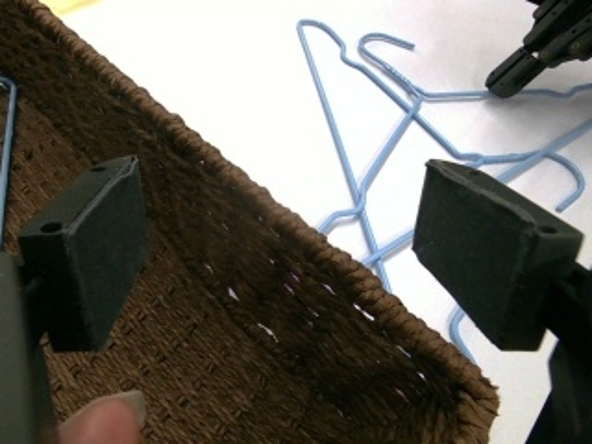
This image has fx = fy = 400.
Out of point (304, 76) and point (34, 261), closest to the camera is point (34, 261).
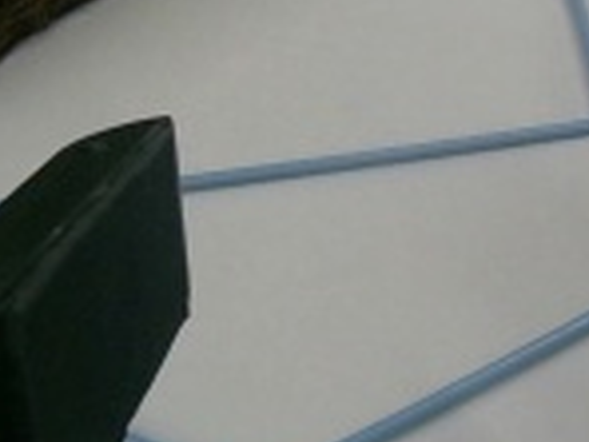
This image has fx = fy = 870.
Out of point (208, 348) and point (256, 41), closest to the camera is point (208, 348).
